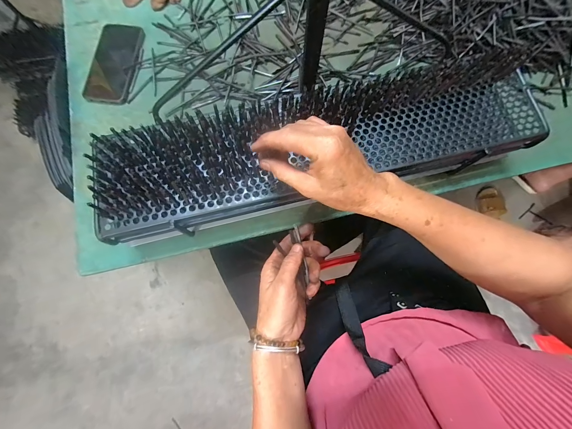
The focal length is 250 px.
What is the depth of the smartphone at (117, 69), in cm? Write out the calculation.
Edges: (127, 25), (103, 103)
Actual size parallel to the image plane ≈ 15.2 cm
Size in pixels = √((127 - 103)² + (103 - 25)²) = 82 px
Distance = focal length × actual size / size in pixels = 250 × 15.2 / 82 = 46.3 cm
